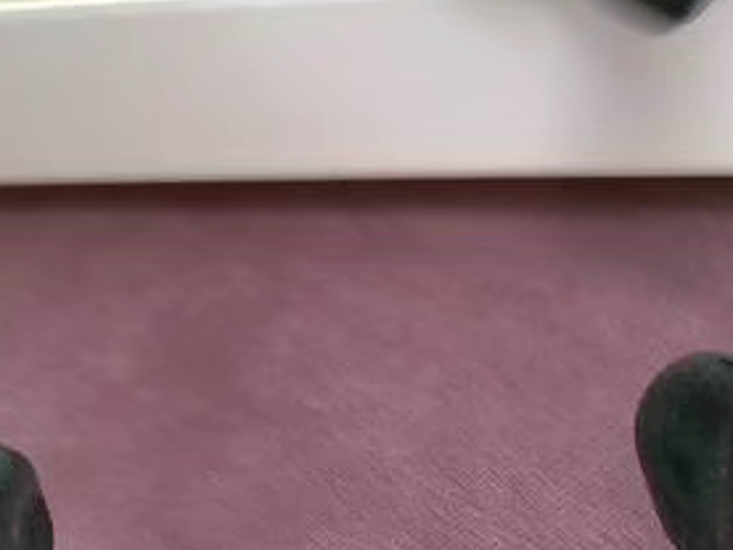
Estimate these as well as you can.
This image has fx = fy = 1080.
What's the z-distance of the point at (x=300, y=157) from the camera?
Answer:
0.188 metres
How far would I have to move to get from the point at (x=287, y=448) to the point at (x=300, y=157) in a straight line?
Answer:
0.051 metres
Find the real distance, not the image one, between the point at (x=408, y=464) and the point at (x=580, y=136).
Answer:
0.061 metres
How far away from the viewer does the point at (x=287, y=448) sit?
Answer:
0.189 metres
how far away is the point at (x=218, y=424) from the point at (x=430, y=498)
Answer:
0.042 metres
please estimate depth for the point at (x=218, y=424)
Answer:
0.194 metres
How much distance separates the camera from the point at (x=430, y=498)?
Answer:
0.179 metres
